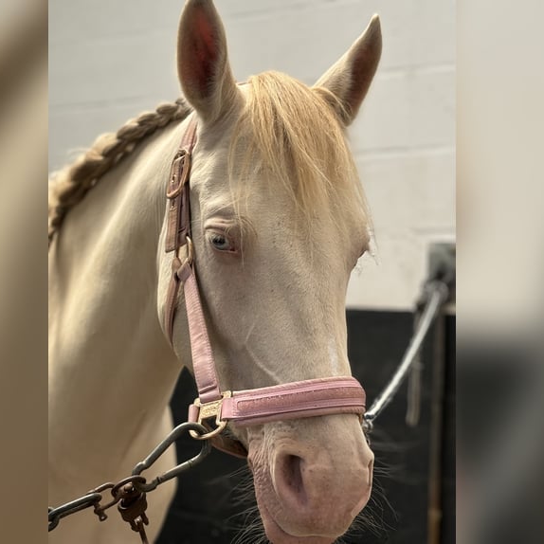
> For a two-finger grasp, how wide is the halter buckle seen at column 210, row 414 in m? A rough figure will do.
Roughly 0.04 m
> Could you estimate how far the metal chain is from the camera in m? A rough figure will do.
Roughly 1.14 m
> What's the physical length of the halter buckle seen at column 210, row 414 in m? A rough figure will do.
Roughly 0.06 m
